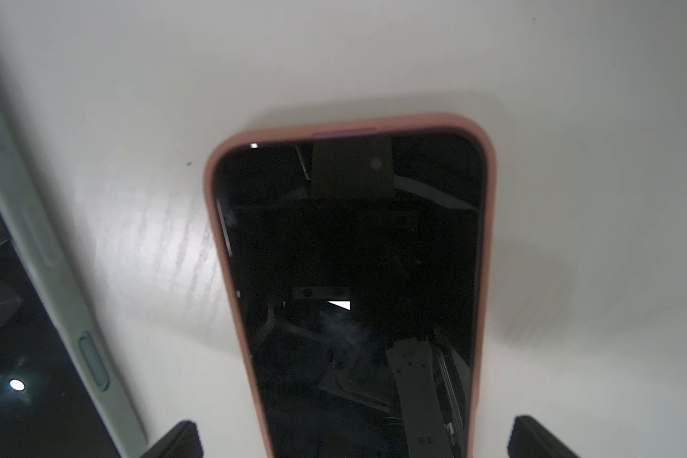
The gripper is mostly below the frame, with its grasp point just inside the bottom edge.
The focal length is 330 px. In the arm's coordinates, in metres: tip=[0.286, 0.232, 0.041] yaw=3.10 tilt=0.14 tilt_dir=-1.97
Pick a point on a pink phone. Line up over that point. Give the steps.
Pink phone: pixel (351, 210)
Where the gripper would land: (352, 394)
Error right in the image ~ 0.000 m
Error up in the image ~ 0.058 m
Image right, in the arm's axes = (cos(yaw), sin(yaw)) = (cos(3.10), sin(3.10)) = (-0.999, 0.042)
Image up, in the arm's axes = (-sin(yaw), cos(yaw)) = (-0.042, -0.999)
Move = error right * image right + error up * image up = 0.000 * (-0.999, 0.042) + 0.058 * (-0.042, -0.999) = (-0.002, -0.058) m
Target = tip + move = (0.286, 0.232) + (-0.002, -0.058) = (0.284, 0.174) m
Length of the move = sqrt((-0.002)**2 + (-0.058)**2) = 0.058 m
Lined up before the move (within 0.02 m)? 0.058 >= 0.02, so no
